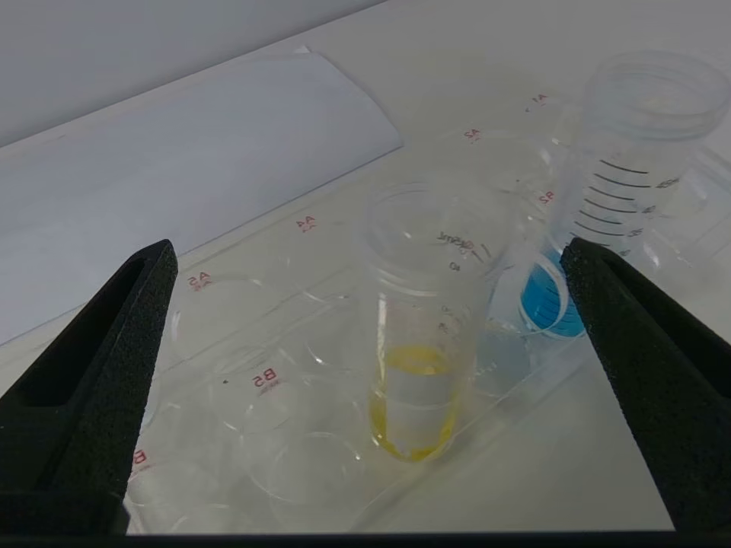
- Say which is more distant from the camera: point [87, 422] or the rack seen at [727, 202].
a) the rack seen at [727, 202] b) point [87, 422]
- a
- From where this photo was taken, how far away is point [654, 449]?
a) 4.9 cm b) 29.7 cm c) 8.9 cm d) 16.2 cm
- c
- What's the range from the camera to point [184, 163]?
a) 12.7 cm b) 25.7 cm
- b
- Need the closer of point [25, 440] and point [671, 314] to the camera.
a) point [25, 440] b) point [671, 314]
- a
- how far away is point [348, 484] from the camera in this shot
a) 9.7 cm b) 34.8 cm c) 18.4 cm
- c
